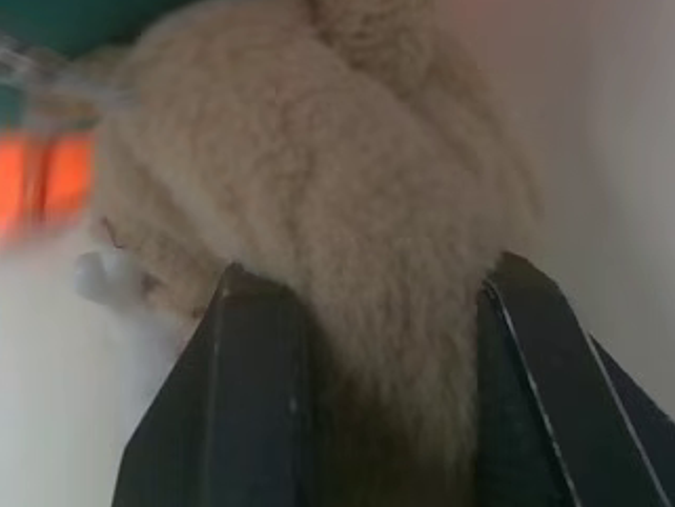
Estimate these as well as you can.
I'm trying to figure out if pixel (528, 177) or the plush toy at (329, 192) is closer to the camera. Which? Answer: Closer: the plush toy at (329, 192)
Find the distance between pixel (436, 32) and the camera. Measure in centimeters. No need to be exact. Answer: 10 cm or so.
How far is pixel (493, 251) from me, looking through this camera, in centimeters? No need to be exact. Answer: Its depth is about 8 cm.
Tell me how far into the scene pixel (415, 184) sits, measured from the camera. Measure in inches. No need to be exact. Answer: The camera is 3 in from pixel (415, 184).
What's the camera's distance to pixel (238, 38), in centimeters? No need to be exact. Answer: Pixel (238, 38) sits about 9 cm away.
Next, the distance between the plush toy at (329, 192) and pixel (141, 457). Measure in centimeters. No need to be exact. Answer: It's about 3 cm.
